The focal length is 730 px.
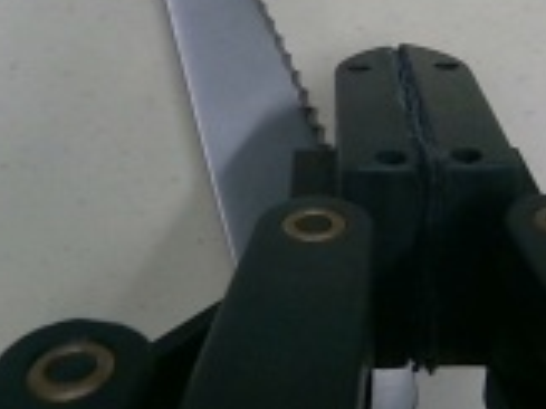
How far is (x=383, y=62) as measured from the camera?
9.9cm

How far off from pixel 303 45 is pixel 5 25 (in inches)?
1.70

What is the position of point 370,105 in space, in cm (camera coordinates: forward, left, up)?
(8.9, -1.2, 1.2)

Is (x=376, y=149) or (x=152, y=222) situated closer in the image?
(x=376, y=149)

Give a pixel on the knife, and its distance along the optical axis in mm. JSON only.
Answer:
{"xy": [222, 55], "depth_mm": 104}

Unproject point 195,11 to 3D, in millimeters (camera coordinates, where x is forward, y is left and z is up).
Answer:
(110, 11, 29)

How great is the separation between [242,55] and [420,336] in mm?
46

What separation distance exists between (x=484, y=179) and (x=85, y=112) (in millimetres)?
59

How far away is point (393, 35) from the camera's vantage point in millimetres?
112

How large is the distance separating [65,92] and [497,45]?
67 millimetres

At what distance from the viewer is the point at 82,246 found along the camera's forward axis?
0.10m

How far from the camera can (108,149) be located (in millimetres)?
107

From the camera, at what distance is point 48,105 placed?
10.7 cm

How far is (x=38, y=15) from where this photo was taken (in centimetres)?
10.8

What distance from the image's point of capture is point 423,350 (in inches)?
3.24

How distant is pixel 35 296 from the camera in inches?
4.07

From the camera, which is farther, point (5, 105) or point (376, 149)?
point (5, 105)
